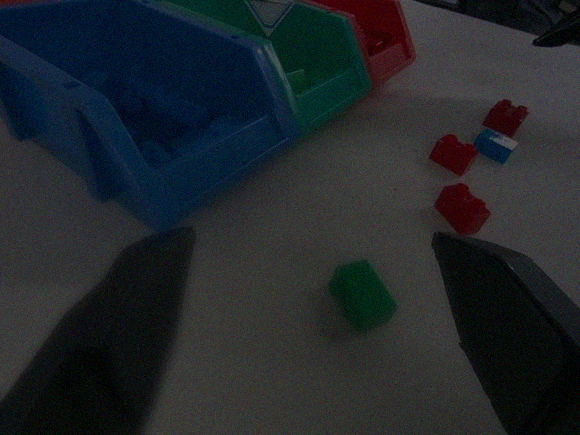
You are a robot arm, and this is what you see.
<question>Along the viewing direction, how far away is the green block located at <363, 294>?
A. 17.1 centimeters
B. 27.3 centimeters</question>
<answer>A</answer>
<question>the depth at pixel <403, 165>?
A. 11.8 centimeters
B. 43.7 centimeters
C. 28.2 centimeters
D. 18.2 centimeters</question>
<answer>C</answer>
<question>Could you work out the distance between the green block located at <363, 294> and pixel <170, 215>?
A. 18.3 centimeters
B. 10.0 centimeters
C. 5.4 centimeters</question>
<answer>B</answer>
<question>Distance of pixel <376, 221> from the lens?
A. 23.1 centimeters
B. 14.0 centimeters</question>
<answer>A</answer>
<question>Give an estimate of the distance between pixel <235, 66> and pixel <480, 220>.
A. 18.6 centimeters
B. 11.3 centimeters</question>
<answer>A</answer>
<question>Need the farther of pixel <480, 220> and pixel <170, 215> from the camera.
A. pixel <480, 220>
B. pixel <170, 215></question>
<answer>A</answer>
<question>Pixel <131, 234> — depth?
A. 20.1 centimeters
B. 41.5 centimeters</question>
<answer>A</answer>
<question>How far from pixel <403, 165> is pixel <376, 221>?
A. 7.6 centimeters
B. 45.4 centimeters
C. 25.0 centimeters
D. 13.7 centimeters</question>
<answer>A</answer>
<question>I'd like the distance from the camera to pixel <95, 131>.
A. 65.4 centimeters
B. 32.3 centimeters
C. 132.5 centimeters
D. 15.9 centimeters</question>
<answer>D</answer>
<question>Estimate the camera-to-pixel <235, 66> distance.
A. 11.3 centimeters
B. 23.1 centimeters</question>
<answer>B</answer>
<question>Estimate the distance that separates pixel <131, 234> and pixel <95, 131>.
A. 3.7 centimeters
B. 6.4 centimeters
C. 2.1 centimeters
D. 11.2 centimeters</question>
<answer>B</answer>
